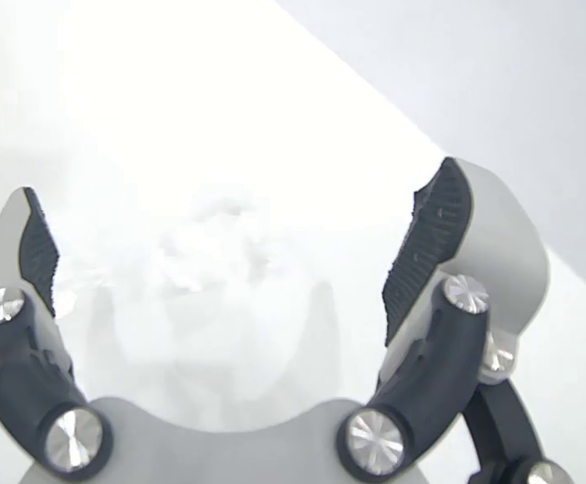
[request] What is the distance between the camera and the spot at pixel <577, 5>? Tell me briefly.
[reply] It's roughly 122.1 cm from the lens.
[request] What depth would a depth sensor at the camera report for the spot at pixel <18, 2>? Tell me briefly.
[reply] Around 21.4 cm.
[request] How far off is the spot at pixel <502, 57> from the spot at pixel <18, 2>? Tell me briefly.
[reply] ~121.8 cm
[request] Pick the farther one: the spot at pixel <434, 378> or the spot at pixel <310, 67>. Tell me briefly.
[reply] My answer is the spot at pixel <310, 67>.
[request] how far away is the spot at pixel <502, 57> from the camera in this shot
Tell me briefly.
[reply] The spot at pixel <502, 57> sits about 108.7 cm away.
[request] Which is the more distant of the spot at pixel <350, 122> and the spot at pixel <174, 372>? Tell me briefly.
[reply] the spot at pixel <350, 122>
